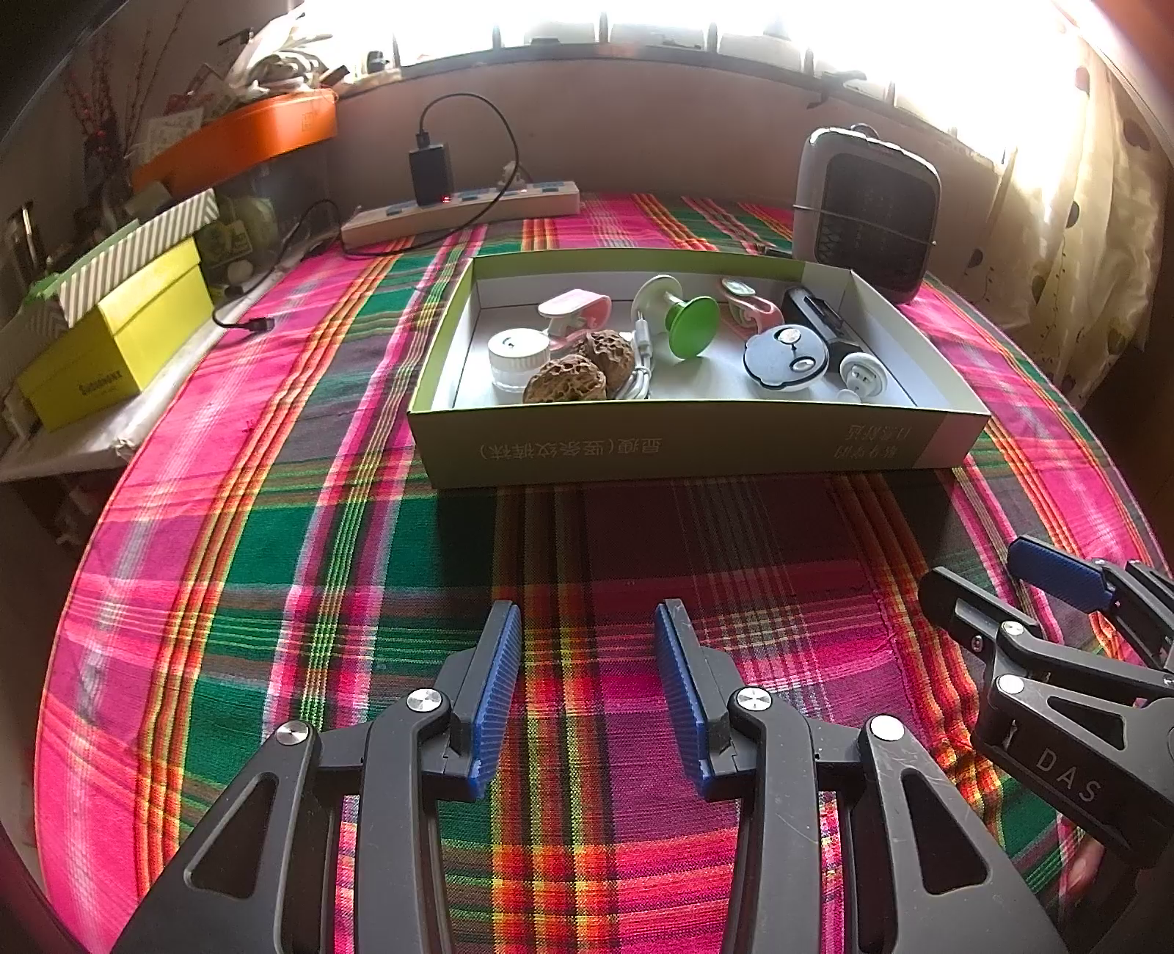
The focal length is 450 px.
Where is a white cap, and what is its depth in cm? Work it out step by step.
Location: (519, 352)
Endpoints: (490, 363), (549, 354)
Apparent size = √((549 − 490)² + (363 − 354)²) = 60 px
Real size ≈ 2.6 cm
Distance = focal length × real size ÷ apparent size = 450 × 2.6 ÷ 60 = 19.5 cm
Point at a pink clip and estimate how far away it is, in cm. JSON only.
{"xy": [577, 312], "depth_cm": 20.0}
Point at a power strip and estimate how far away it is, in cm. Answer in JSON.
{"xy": [540, 200], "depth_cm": 38.1}
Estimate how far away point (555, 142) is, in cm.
44.5
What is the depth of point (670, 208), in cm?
43.1
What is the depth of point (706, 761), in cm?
6.5
